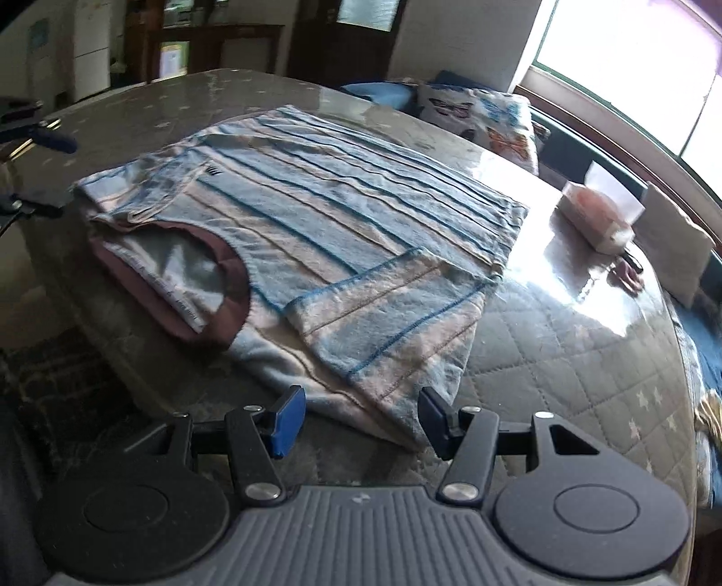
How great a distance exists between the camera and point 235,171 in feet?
1.10

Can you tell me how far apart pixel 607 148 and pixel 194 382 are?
2.54 meters

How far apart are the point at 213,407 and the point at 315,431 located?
59mm

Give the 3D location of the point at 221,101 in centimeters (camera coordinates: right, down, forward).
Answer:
(-26.1, -36.5, 52.4)

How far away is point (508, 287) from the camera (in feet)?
0.99

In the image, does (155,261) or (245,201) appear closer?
(155,261)

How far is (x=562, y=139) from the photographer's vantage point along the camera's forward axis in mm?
1486

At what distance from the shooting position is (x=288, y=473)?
152mm

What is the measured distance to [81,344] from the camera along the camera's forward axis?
0.546 ft

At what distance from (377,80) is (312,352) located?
2.44m

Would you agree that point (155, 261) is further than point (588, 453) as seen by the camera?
Yes

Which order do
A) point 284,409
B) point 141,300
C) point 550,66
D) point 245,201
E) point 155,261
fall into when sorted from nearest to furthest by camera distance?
point 284,409
point 141,300
point 155,261
point 245,201
point 550,66

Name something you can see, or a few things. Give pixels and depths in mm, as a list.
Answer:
- tissue box (601,216): 419 mm
- butterfly cushion (479,117): 1423 mm
- table (565,343): 266 mm

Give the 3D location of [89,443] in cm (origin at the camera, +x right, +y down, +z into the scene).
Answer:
(-15.3, 8.2, 12.9)

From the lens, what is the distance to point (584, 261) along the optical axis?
395mm

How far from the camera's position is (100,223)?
0.22 metres

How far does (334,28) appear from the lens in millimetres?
2009

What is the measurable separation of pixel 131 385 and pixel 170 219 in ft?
0.51
